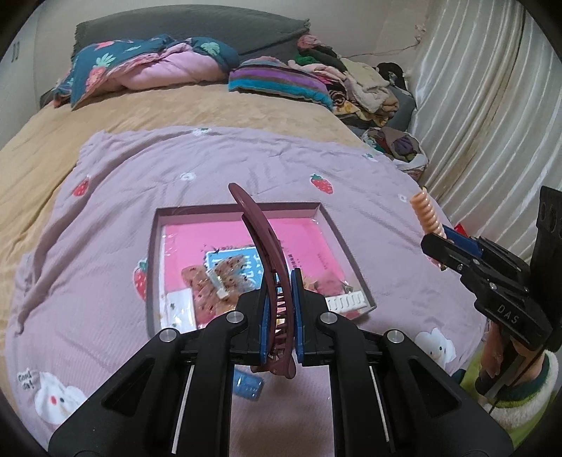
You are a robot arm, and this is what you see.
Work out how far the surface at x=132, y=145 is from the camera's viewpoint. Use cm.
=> ~42 centimeters
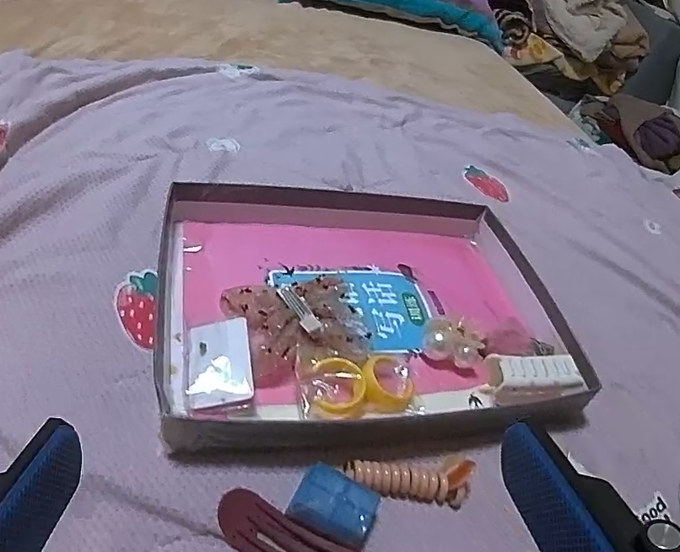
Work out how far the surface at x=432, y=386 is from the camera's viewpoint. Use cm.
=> ~36 centimeters
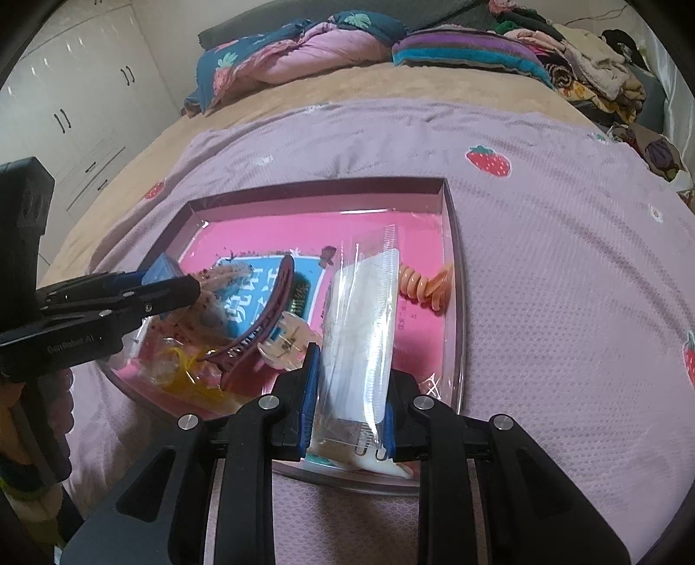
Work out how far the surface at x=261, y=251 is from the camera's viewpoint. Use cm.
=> ~25 centimeters
